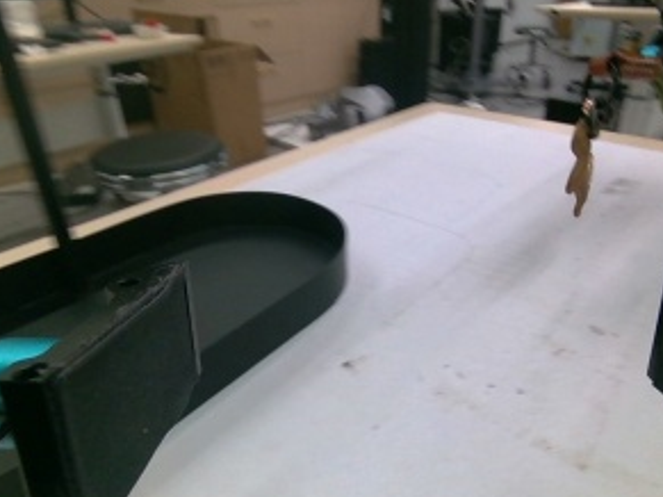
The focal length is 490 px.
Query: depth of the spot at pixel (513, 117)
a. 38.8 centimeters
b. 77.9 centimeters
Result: b
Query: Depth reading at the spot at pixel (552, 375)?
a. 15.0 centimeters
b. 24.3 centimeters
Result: b
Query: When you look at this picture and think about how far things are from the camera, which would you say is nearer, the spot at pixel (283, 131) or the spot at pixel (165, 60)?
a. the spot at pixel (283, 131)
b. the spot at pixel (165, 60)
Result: b
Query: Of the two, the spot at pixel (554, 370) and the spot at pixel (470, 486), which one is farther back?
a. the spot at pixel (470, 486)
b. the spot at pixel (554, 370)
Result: b
